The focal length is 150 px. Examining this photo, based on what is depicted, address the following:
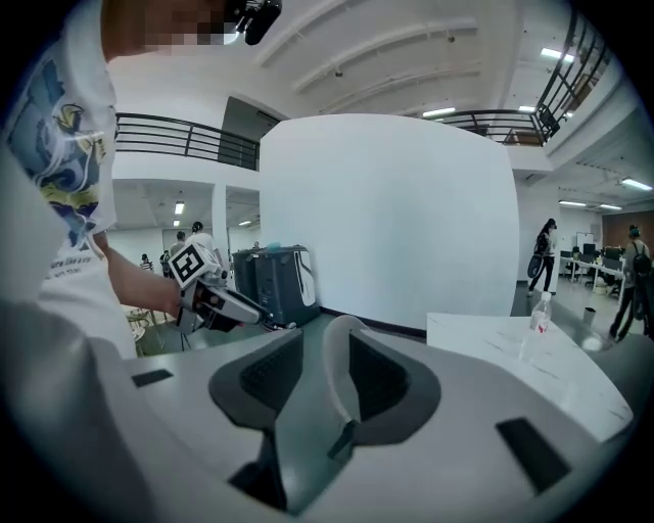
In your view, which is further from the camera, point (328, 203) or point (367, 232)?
point (328, 203)

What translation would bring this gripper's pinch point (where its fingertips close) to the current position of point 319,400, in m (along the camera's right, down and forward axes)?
(-0.044, 1.012, 0.812)

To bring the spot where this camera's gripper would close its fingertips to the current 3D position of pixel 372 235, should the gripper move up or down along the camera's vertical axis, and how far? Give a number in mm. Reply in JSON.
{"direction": "up", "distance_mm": 334}

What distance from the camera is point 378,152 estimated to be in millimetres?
1576

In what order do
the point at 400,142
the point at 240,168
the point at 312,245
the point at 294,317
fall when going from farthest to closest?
the point at 240,168 > the point at 312,245 > the point at 294,317 > the point at 400,142

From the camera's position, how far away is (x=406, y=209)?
58.64 inches

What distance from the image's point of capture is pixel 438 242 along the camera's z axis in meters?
1.324

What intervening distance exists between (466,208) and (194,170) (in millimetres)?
4216

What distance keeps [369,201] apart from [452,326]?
1553mm

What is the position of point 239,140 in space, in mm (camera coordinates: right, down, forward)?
(-2141, -2948, 2973)

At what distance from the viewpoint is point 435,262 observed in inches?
53.72

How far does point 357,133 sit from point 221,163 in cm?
281.0

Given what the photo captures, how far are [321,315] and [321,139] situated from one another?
276.2 centimetres

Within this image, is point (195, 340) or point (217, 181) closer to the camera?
point (195, 340)

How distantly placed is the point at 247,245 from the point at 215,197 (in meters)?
5.532

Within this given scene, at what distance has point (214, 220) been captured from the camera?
2.654 meters

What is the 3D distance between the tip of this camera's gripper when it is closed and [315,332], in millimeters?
1971

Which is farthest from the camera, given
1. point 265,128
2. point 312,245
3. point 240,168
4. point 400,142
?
point 265,128

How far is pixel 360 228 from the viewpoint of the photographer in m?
1.854

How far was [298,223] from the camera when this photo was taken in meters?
2.531

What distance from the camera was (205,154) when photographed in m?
2.426

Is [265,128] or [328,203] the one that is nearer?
[328,203]

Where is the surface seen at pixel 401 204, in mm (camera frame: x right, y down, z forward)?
(806, -586, 1516)

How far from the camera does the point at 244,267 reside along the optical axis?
2.357m

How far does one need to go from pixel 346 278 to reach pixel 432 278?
1.047 m

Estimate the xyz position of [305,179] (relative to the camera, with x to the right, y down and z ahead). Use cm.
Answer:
(-34.4, -130.9, 234.9)

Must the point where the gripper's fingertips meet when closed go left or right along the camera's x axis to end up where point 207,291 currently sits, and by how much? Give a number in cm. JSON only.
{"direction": "left", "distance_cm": 19.7}
